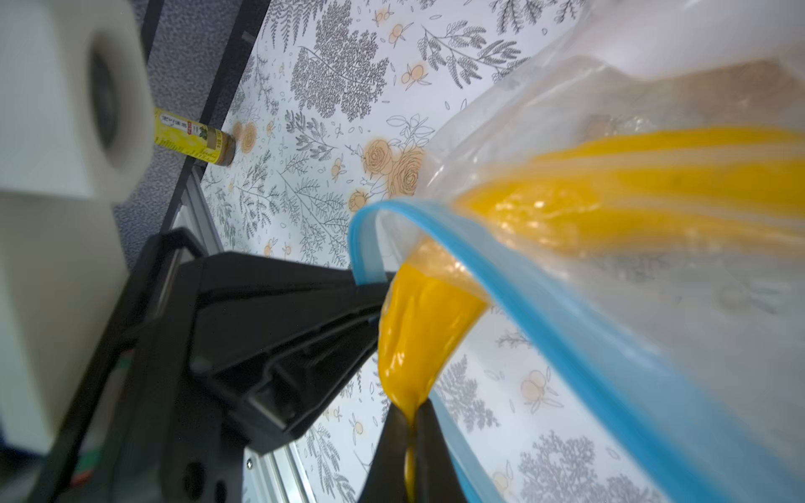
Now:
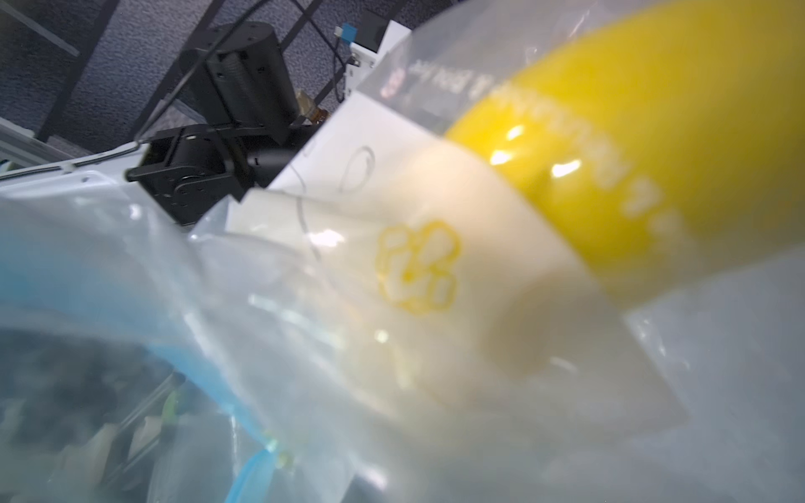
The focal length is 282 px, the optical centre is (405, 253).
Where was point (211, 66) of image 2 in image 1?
moved
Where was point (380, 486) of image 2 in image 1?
moved
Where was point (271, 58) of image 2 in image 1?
moved
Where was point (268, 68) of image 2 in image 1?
moved
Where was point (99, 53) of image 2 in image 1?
out of view
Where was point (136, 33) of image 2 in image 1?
out of view
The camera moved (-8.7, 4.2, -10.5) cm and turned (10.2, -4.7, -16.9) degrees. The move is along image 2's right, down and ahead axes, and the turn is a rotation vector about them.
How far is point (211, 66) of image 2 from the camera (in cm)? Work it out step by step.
Same point in image 1: it moved, so can't triangulate
Depth ~ 19.9 cm
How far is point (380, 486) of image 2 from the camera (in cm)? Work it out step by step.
Same point in image 1: it moved, so can't triangulate
Depth ~ 6.1 cm
